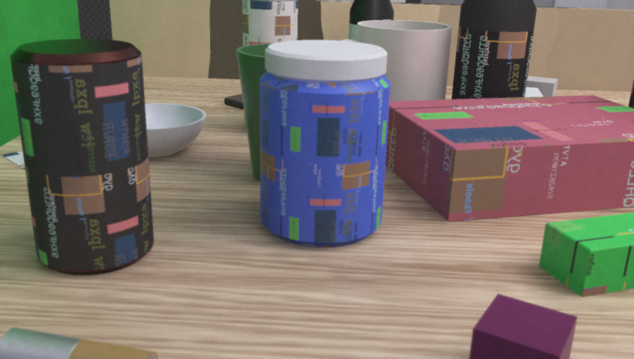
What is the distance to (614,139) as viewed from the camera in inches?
17.82

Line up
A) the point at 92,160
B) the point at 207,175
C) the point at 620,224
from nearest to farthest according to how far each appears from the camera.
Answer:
the point at 92,160 → the point at 620,224 → the point at 207,175

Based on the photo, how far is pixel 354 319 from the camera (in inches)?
12.51

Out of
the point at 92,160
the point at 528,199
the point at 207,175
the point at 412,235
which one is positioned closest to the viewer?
the point at 92,160

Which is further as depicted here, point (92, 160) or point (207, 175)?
point (207, 175)

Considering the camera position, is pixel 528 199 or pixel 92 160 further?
pixel 528 199

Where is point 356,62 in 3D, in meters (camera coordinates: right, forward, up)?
(0.022, 0.357, 0.066)

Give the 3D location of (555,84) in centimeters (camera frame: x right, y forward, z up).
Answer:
(28.9, 76.7, 11.4)

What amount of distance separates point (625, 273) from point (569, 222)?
4.0 cm

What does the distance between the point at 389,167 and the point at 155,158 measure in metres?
0.202

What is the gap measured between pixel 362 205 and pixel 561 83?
613mm

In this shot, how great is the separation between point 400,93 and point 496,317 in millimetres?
357

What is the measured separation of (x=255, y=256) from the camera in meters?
0.380

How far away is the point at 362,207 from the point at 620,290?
0.151m

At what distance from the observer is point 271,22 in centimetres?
59.1

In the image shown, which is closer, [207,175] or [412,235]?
[412,235]

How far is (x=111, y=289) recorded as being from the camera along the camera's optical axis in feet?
1.113

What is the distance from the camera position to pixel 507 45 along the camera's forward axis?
1.853ft

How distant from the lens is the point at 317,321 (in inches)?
12.42

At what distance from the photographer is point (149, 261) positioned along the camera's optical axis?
0.371 m

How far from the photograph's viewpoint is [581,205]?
0.460m

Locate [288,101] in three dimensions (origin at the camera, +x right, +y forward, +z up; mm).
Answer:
(-16, 363, 45)
